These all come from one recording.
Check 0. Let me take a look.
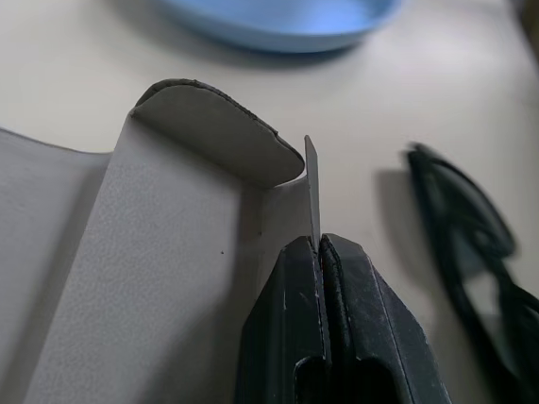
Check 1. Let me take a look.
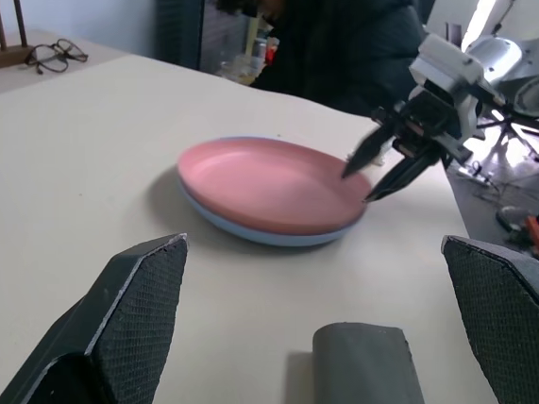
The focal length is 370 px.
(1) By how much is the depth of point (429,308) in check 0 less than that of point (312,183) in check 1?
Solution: 10.7 inches
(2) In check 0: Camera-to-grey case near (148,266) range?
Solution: About 3.8 inches
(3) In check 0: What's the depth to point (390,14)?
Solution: About 9.4 inches
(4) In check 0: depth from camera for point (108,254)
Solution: About 3.6 inches
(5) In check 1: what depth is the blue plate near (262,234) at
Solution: About 11.5 inches
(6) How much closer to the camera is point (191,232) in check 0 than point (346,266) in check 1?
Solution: 8.2 inches
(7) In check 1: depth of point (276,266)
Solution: About 11.8 inches
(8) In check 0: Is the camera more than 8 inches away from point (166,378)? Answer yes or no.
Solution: No
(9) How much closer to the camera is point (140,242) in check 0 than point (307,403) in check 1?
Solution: 4.3 inches
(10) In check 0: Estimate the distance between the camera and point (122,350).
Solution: About 3.2 inches
